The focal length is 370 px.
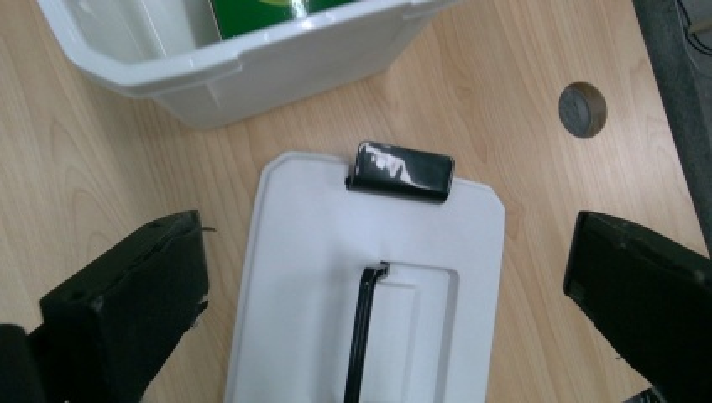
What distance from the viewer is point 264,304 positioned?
229 millimetres

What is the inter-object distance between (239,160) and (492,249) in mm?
190

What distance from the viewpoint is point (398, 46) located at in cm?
22.0

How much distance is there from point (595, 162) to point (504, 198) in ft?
0.31

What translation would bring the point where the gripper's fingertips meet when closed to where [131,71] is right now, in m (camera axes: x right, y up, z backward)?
(-0.081, 0.049, -0.005)

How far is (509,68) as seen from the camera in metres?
0.30

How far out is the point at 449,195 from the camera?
254 millimetres

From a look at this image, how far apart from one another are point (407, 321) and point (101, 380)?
0.706 feet

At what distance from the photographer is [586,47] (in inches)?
12.43

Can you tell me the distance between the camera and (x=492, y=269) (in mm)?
261

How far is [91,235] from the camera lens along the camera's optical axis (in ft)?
0.77

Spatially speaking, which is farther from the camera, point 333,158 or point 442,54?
point 442,54

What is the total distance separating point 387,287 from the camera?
0.25 m

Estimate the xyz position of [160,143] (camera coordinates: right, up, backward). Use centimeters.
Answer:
(-13.0, 3.9, -24.3)

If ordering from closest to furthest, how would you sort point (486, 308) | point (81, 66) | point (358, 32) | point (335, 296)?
point (81, 66)
point (358, 32)
point (335, 296)
point (486, 308)

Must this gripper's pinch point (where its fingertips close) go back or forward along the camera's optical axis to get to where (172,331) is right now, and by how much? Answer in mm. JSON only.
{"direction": "back", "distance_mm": 38}

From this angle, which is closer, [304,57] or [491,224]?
[304,57]

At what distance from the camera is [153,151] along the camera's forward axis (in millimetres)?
242

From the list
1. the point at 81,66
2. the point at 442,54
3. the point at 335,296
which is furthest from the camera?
the point at 442,54

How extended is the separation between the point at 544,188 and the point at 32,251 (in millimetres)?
370

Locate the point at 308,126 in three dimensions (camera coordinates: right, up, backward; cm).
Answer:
(-3.4, 5.4, -26.4)

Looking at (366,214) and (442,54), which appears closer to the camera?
(366,214)

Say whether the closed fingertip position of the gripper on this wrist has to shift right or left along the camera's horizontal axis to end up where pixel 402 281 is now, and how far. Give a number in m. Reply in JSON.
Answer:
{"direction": "right", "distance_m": 0.023}

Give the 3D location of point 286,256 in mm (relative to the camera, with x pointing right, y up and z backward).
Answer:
(-44, -35, -232)

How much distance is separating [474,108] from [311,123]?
13.1 centimetres

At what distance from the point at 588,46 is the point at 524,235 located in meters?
0.18

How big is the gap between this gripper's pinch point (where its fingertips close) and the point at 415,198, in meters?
0.14
